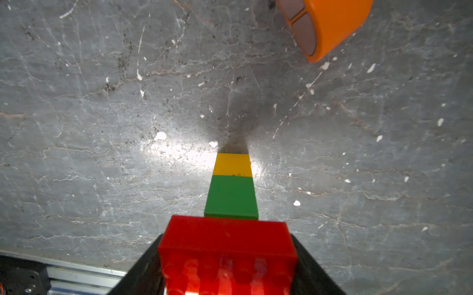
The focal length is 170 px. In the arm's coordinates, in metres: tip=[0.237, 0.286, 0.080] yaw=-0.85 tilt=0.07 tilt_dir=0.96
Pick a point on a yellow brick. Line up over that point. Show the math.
Yellow brick: pixel (232, 164)
Spot straight below the gripper: (228, 242)
Error right in the picture ≈ 0.002 m
Error up in the picture ≈ 0.016 m
Picture right, in the arm's axes = (cos(yaw), sin(yaw)) = (cos(-0.85), sin(-0.85)) = (0.660, -0.751)
Picture up, in the arm's axes = (-sin(yaw), cos(yaw)) = (0.751, 0.660)
Move = error right × picture right + error up × picture up = 0.002 × (0.660, -0.751) + 0.016 × (0.751, 0.660) = (0.013, 0.009) m
Target = tip + move = (0.237, 0.286) + (0.013, 0.009) = (0.250, 0.295) m
Length of the move = √(0.013² + 0.009²) = 0.016 m
Lined up before the move (within 0.02 m)? 0.016 < 0.02, so yes
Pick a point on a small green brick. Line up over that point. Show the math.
Small green brick: pixel (232, 197)
Spot straight below the gripper: (228, 242)
Error right in the picture ≈ 0.001 m
Error up in the picture ≈ 0.014 m
Picture right, in the arm's axes = (cos(yaw), sin(yaw)) = (cos(-0.85), sin(-0.85)) = (0.660, -0.751)
Picture up, in the arm's axes = (-sin(yaw), cos(yaw)) = (0.751, 0.660)
Move = error right × picture right + error up × picture up = 0.001 × (0.660, -0.751) + 0.014 × (0.751, 0.660) = (0.011, 0.008) m
Target = tip + move = (0.237, 0.286) + (0.011, 0.008) = (0.248, 0.294) m
Length of the move = √(0.011² + 0.008²) = 0.014 m
Lined up before the move (within 0.02 m)? 0.014 < 0.02, so yes
